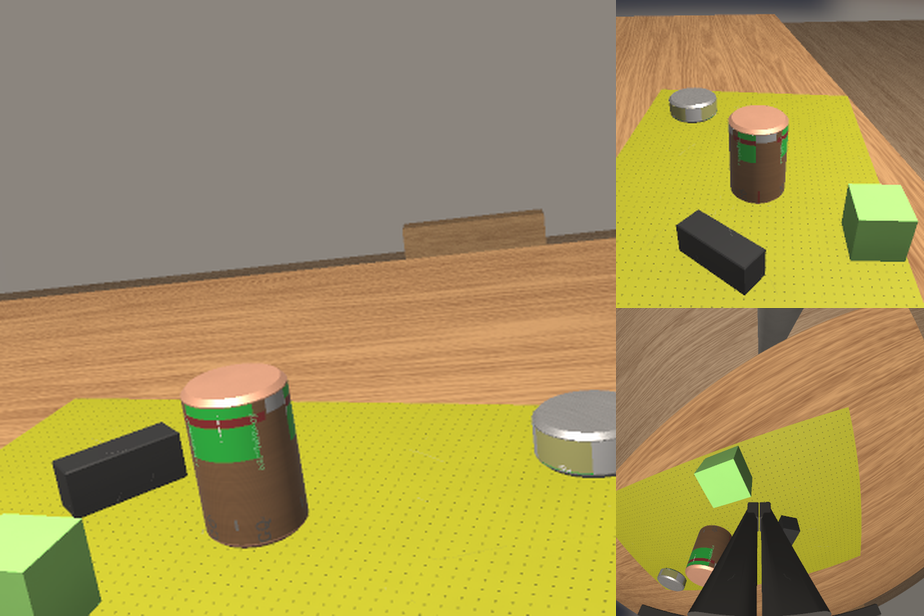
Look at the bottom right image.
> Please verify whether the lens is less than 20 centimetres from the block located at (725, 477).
No.
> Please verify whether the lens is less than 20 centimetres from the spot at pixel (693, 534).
No.
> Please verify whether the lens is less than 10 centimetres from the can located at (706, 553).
No.
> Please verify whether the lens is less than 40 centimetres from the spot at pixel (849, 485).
Yes.
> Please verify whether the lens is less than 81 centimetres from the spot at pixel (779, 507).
Yes.
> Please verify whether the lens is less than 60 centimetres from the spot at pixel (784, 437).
Yes.
